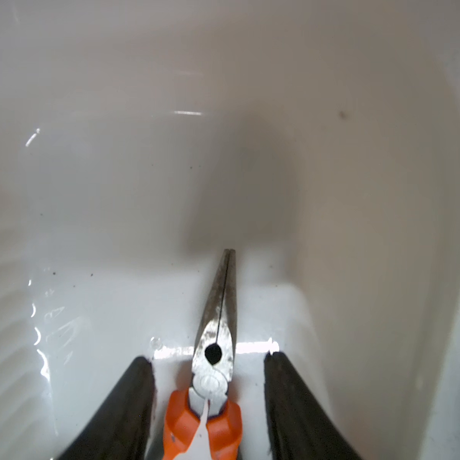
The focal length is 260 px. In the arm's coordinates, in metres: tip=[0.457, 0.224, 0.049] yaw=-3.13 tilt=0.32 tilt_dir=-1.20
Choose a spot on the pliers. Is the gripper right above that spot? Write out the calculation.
Pliers: at (215, 338)
Going straight down, the gripper lands at: (208, 343)
Error right in the image ≈ 0.003 m
Error up in the image ≈ 0.002 m
Image right, in the arm's axes = (cos(yaw), sin(yaw)) = (cos(-3.13), sin(-3.13)) = (-1.000, -0.012)
Image up, in the arm's axes = (-sin(yaw), cos(yaw)) = (0.012, -1.000)
Move = error right × image right + error up × image up = 0.003 × (-1.000, -0.012) + 0.002 × (0.012, -1.000) = (-0.003, -0.002) m
Target = tip + move = (0.457, 0.224) + (-0.003, -0.002) = (0.454, 0.222) m
Distance to move = √((-0.003)² + (-0.002)²) = 0.004 m
Lined up (within 0.02 m)? 0.004 < 0.02, so yes
